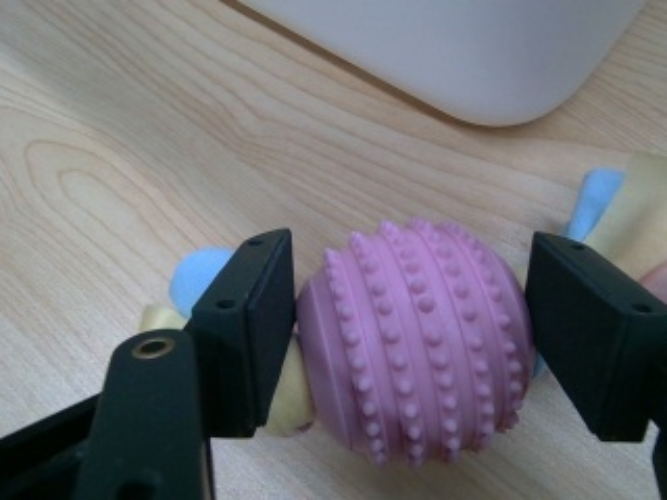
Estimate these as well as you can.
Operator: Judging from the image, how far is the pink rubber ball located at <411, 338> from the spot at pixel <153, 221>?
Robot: approximately 11.6 cm
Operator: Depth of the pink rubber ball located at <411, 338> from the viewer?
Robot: approximately 8.3 cm
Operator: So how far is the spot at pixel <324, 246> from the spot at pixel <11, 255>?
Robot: approximately 11.0 cm
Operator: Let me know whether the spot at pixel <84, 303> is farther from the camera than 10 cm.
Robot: yes
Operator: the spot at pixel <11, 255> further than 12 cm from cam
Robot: yes
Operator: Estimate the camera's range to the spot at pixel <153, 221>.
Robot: approximately 16.5 cm
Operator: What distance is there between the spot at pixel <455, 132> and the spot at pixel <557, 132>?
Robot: approximately 3.7 cm
